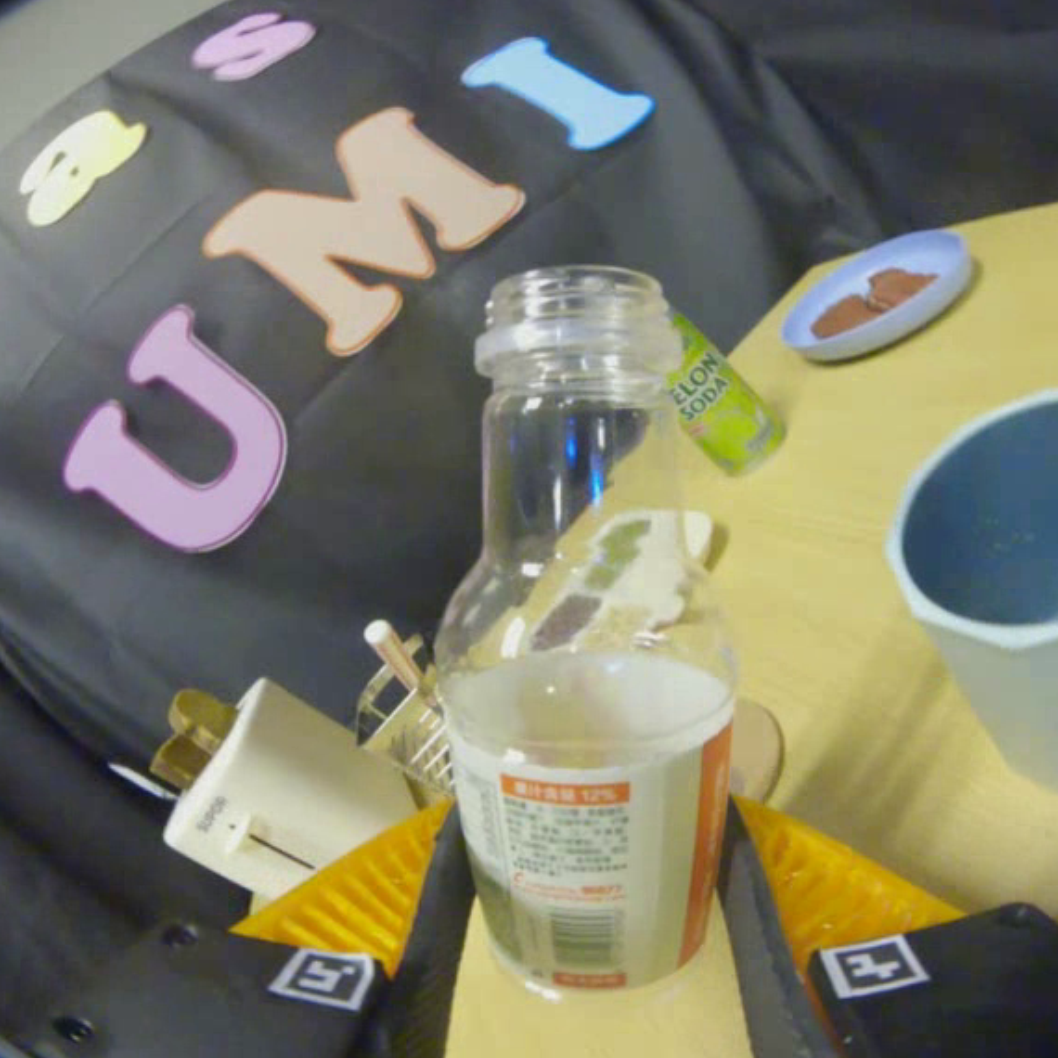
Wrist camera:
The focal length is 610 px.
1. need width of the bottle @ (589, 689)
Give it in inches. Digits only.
2.0
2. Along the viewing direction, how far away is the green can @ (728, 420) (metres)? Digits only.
0.396
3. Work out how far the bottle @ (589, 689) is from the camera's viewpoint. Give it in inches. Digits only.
3.9
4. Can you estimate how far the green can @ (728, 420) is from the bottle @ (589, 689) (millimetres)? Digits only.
339
